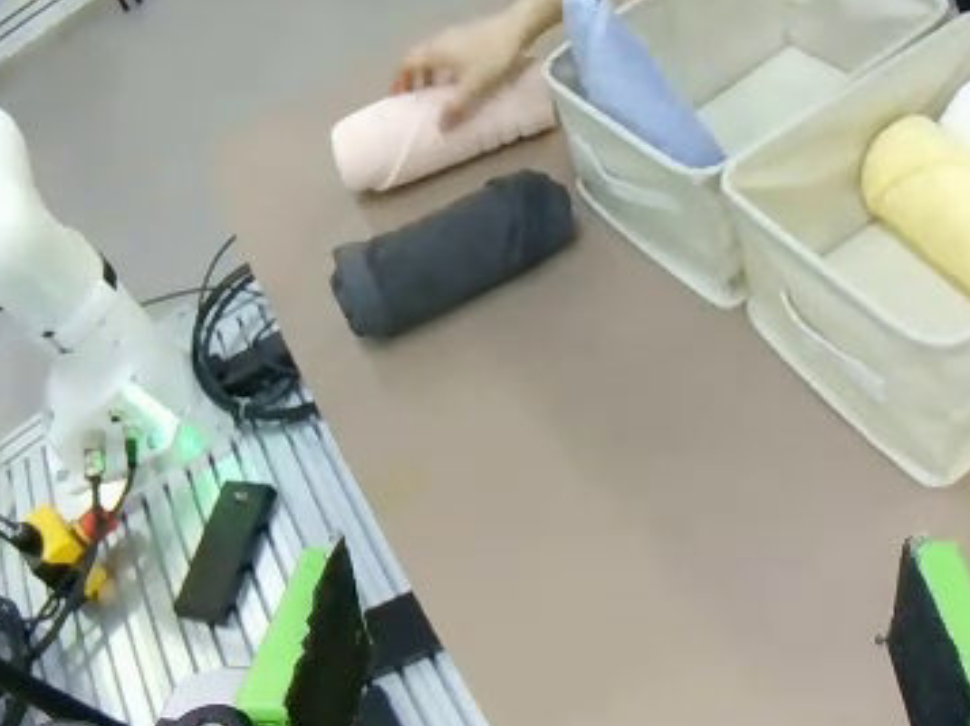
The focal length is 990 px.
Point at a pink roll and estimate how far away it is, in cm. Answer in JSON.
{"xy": [392, 140], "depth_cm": 90.9}
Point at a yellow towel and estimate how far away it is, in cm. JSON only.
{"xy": [927, 186], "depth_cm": 69.8}
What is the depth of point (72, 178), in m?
2.90
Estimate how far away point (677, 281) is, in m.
0.79
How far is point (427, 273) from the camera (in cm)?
78.4
